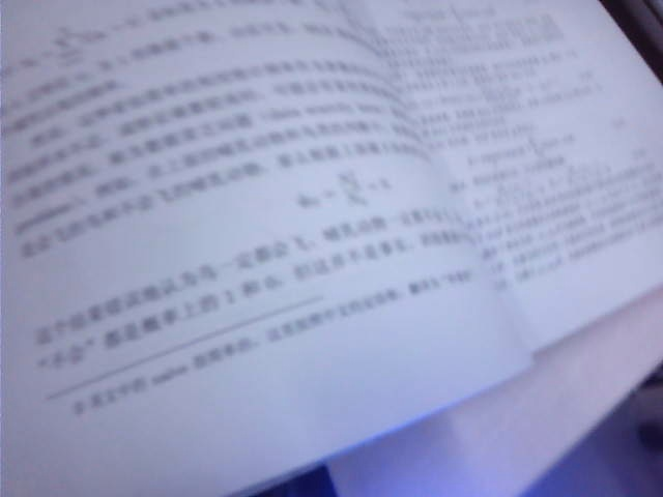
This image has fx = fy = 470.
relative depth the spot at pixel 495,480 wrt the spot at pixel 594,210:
-5.0 centimetres
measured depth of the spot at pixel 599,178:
19.4 centimetres
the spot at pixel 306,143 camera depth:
9.8 centimetres
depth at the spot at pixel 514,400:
14.7 centimetres
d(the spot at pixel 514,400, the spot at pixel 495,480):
2.5 centimetres
